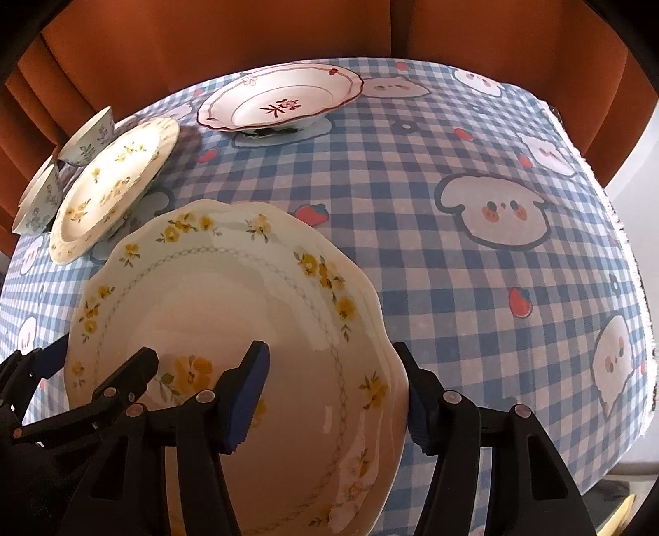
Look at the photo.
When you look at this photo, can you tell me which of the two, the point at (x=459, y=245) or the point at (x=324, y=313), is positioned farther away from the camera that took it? the point at (x=459, y=245)
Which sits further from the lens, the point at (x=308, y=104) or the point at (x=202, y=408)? the point at (x=308, y=104)
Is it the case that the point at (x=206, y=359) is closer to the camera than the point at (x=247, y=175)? yes
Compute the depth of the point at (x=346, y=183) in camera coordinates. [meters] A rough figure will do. 0.18 meters
